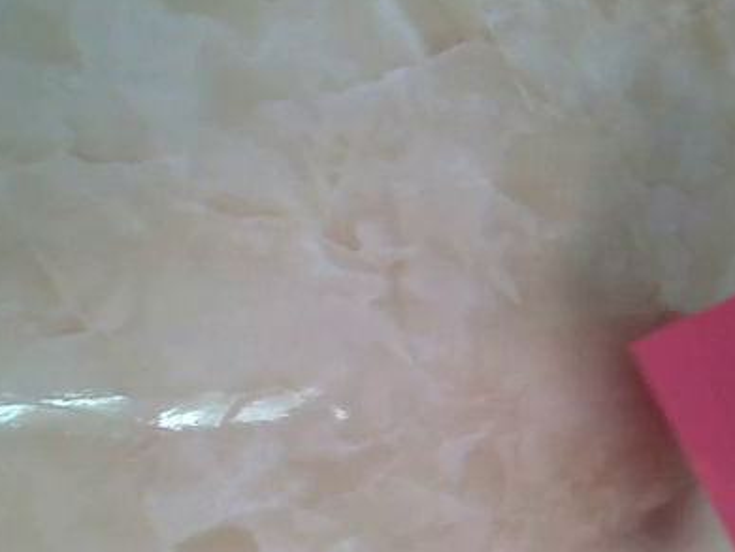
[request] Which one's further back, the spot at x=66, y=415 or the spot at x=732, y=172?
[reply] spot at x=732, y=172
[request] Which is at less depth: the spot at x=326, y=445 or the spot at x=27, y=196?
[reply] spot at x=27, y=196
[request] If I'm looking through this camera, how far away is the spot at x=204, y=68? (Unit: centimetres) Digits only.
[reply] 21.6
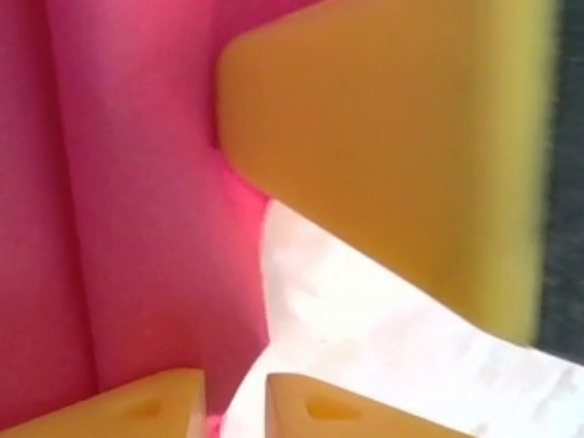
[request] Which one's further back, the spot at x=122, y=77 or the spot at x=213, y=429?
[reply] spot at x=213, y=429
[request] Which is at less depth: the spot at x=372, y=109 or the spot at x=331, y=278?
[reply] spot at x=372, y=109
[request] If I'm looking through this camera, how far away is the spot at x=172, y=332? (Unit: centimetres) Digits only.
[reply] 9.2
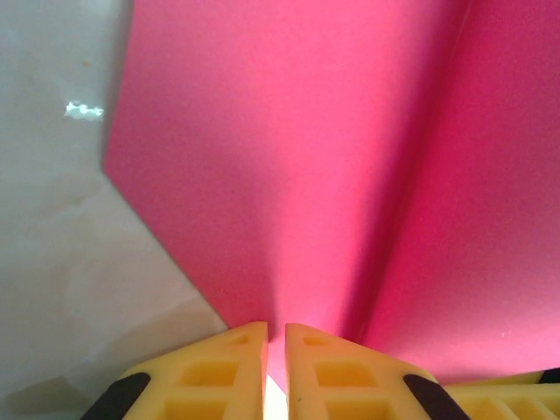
[request] Which one's further back, the spot at x=430, y=268 or the spot at x=270, y=166?
[reply] spot at x=430, y=268
[request] If I'm looking through this camera, how far away is the spot at x=449, y=152? (Unit: centimetres) Digits only.
[reply] 8.5
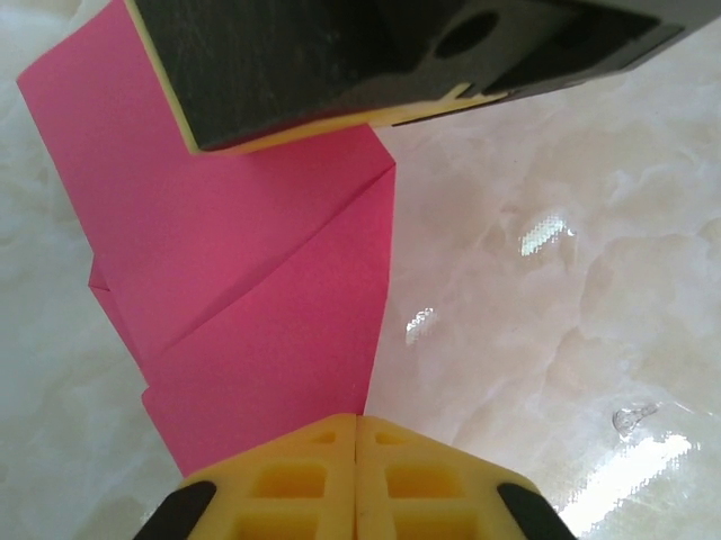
[request] If I'm looking through this camera, how far away is the spot at x=531, y=451? (Unit: centimetres) Digits only.
[reply] 13.3
